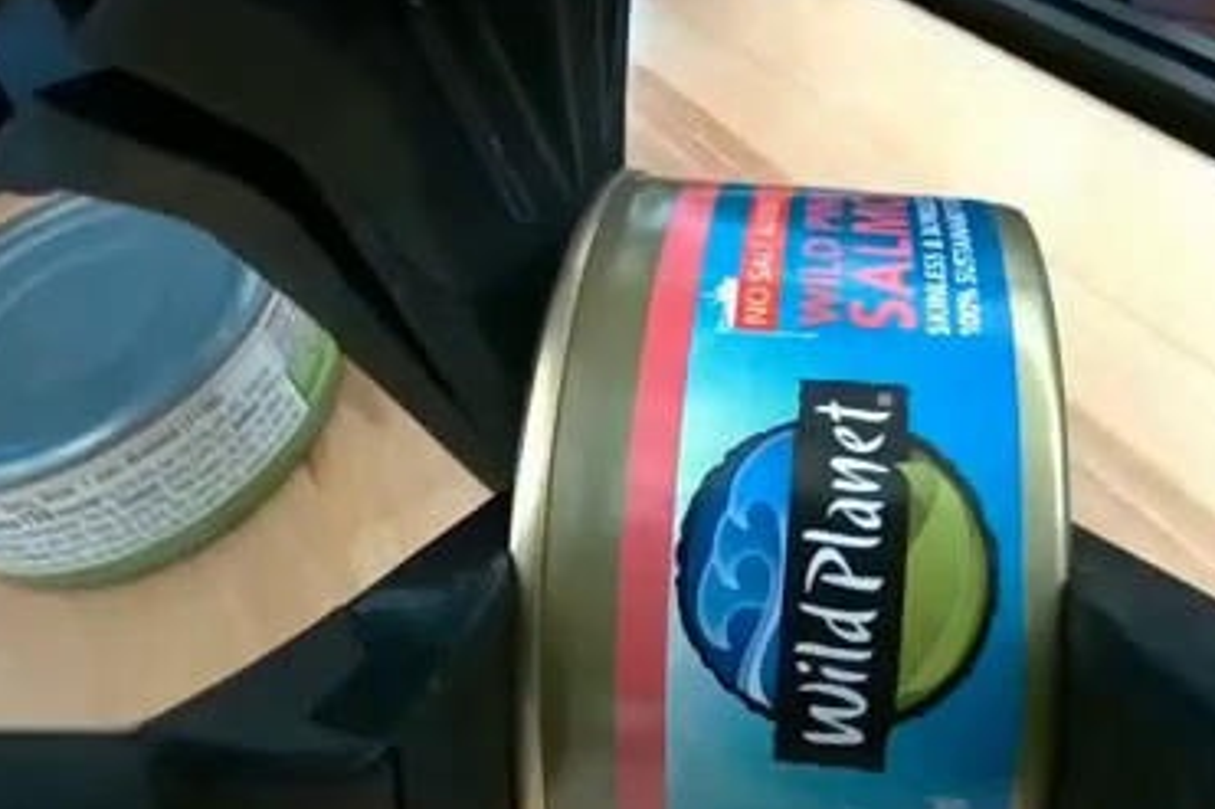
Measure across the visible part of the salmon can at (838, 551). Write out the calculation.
Real size ≈ 4.3 cm
Edge pixels: (519, 551), (1065, 551)
Apparent size = 1065 - 519 = 546 px
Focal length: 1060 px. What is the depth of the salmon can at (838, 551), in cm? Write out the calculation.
Depth = focal length × real size / apparent size = 1060 × 4.3 / 546 = 8.3 cm
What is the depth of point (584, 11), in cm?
11.6
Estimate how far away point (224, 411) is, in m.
0.187
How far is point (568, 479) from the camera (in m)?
0.084
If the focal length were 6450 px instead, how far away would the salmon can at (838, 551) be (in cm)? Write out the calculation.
Depth = focal length × real size / apparent size = 6450 × 4.3 / 546 = 50.8 cm
